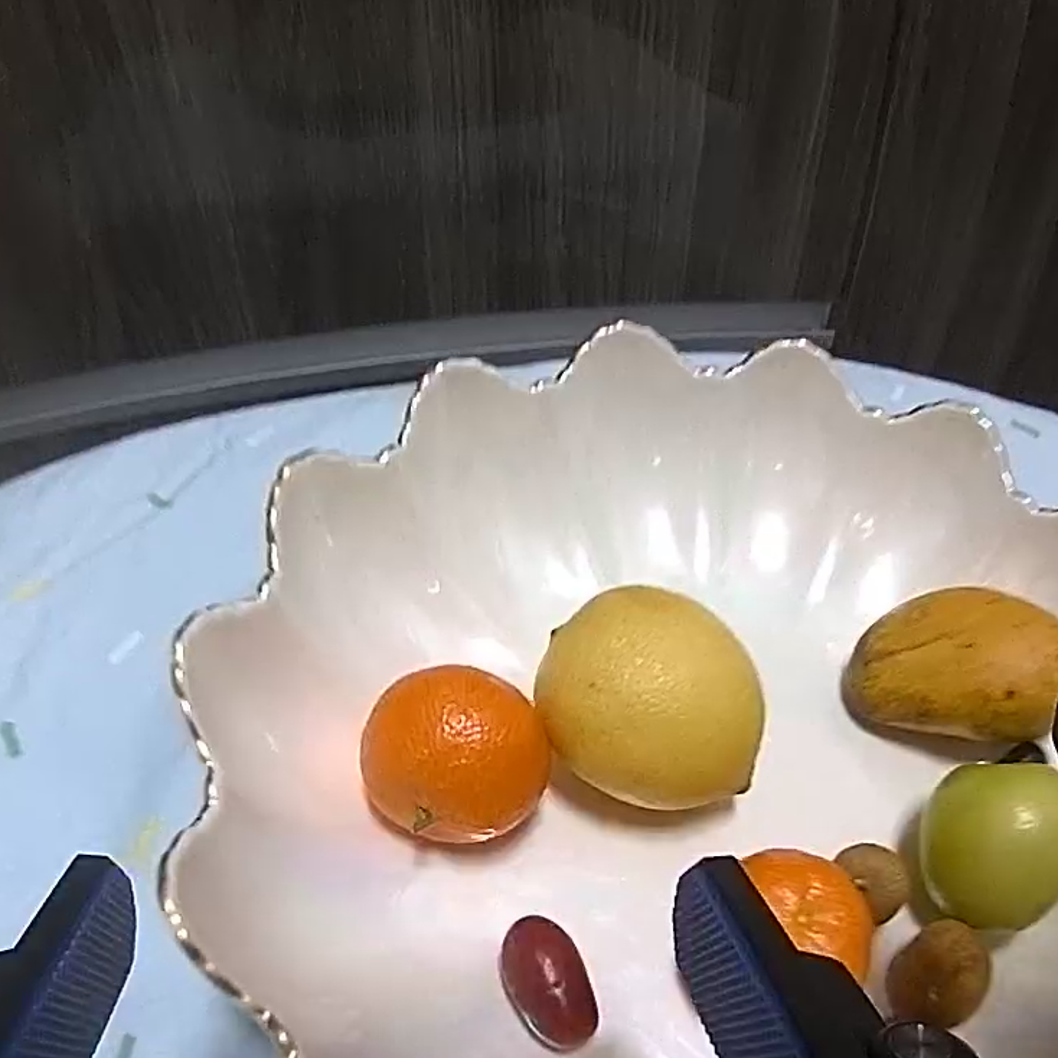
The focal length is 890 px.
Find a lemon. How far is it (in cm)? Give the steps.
Position in the image: (649, 701)
Edges: (620, 799), (687, 598)
Size in the image = sqrt((687 - 620)**2 + (799 - 598)**2) = 212 px
Physical size ~ 5.3 cm
Distance = focal length * physical size / size in the image = 890 * 5.3 / 212 = 22.2 cm
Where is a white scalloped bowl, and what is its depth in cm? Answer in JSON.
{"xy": [802, 512], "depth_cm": 27.5}
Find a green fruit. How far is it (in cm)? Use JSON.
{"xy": [1002, 838], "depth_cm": 18.0}
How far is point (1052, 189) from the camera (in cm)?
42.9
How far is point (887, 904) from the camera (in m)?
0.20
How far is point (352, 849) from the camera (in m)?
0.22
